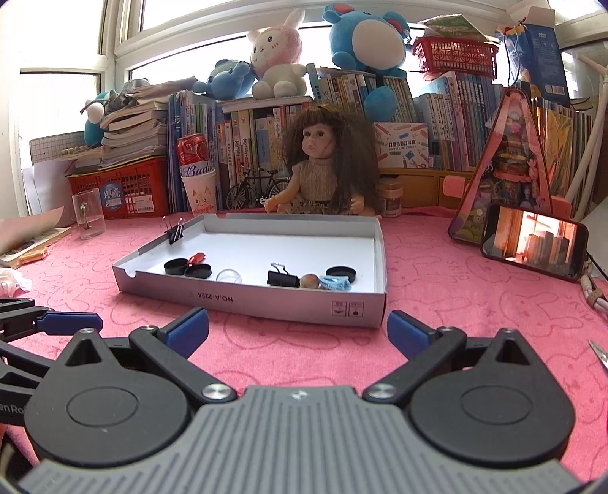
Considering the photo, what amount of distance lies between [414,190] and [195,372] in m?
0.584

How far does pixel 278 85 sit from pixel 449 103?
388mm

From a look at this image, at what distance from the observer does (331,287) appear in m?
0.289

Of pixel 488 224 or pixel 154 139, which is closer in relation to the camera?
pixel 488 224

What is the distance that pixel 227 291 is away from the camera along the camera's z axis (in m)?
0.250

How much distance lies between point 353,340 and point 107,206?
0.770 meters

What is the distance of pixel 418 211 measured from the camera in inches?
21.91

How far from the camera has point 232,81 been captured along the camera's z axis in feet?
1.961

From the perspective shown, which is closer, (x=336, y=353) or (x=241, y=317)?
(x=336, y=353)

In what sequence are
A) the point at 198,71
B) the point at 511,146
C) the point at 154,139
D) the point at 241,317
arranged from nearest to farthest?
the point at 241,317
the point at 511,146
the point at 154,139
the point at 198,71

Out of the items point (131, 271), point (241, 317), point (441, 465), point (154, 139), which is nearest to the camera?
point (441, 465)

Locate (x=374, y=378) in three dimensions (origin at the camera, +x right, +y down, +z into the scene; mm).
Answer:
(53, 97, 181)

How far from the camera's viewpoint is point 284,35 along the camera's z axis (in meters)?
0.577

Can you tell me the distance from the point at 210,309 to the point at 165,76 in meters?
0.895

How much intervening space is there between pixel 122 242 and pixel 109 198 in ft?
0.975

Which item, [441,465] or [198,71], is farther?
[198,71]

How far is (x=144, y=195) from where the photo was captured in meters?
0.642

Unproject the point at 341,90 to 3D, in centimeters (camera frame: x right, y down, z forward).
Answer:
(9.5, -35.0, 58.6)

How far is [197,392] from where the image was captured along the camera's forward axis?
5.5 cm

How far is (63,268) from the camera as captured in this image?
14.21 inches

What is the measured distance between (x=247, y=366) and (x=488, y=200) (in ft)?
1.308

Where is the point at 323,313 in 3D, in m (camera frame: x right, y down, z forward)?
(0.020, 0.061, 0.236)

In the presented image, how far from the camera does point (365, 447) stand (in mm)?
39
